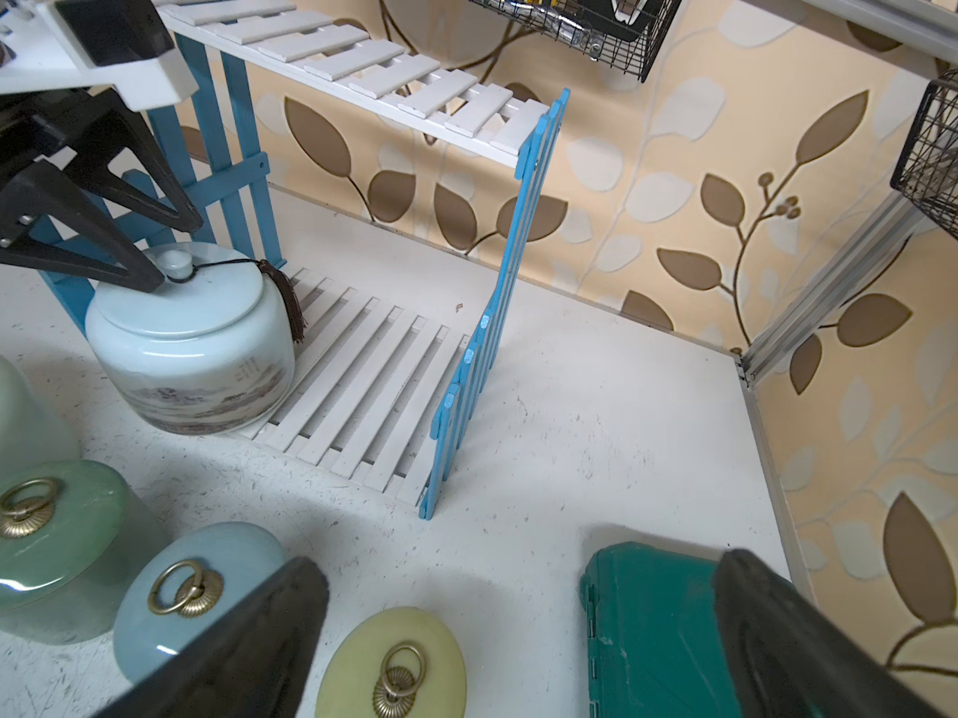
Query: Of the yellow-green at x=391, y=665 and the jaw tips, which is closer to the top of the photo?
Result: The jaw tips are nearer the top of the photo than the yellow-green at x=391, y=665.
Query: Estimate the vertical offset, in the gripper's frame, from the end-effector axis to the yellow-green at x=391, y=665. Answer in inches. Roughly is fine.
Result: The gripper should go 6 in down.
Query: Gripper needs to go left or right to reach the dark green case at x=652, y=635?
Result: Right for the dark green case at x=652, y=635.
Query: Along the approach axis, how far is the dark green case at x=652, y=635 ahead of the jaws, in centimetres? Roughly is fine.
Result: Looks like 12 cm.
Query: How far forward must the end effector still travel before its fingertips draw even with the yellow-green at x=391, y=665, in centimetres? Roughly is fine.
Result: 6 cm more.
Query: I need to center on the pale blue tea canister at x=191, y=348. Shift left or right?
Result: Left, no doubt.
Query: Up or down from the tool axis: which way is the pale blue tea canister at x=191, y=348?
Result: It's down.
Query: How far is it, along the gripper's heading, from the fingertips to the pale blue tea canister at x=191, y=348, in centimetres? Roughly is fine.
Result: Looks like 19 cm.
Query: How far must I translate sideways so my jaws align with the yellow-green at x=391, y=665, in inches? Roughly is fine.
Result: It comes to 3 in to the left.
